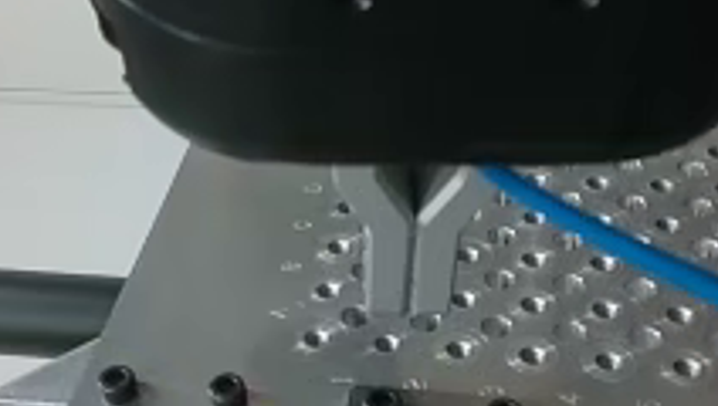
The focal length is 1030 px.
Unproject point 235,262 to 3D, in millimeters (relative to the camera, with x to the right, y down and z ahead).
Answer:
(-38, 18, 317)

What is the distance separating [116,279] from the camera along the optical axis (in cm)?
35.5

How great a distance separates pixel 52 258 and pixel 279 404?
1164 millimetres

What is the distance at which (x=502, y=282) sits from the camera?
12.17 inches

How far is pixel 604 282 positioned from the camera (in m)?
0.30

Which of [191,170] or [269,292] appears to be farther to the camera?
[191,170]

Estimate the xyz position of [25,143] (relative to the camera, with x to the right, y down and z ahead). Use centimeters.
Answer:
(-51.2, -9.1, 157.4)

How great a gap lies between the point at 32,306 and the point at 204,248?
0.07 metres

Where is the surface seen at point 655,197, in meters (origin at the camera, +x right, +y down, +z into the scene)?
(0.095, -0.002, 0.333)

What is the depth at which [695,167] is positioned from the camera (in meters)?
0.35

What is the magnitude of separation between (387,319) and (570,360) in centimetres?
5.2

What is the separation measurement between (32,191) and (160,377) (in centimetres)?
127.6

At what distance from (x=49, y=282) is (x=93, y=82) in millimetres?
1320

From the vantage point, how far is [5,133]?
1.60 metres

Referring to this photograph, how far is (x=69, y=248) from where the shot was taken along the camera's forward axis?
4.536ft

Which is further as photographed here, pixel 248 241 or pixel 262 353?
pixel 248 241

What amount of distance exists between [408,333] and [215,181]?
98mm

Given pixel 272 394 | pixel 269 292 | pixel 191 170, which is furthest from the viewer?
pixel 191 170

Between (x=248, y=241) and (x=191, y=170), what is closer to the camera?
(x=248, y=241)

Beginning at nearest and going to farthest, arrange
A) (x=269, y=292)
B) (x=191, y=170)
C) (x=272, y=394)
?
1. (x=272, y=394)
2. (x=269, y=292)
3. (x=191, y=170)

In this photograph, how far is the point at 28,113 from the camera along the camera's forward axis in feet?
5.38

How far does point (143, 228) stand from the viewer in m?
1.41

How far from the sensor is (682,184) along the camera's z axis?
0.34 m
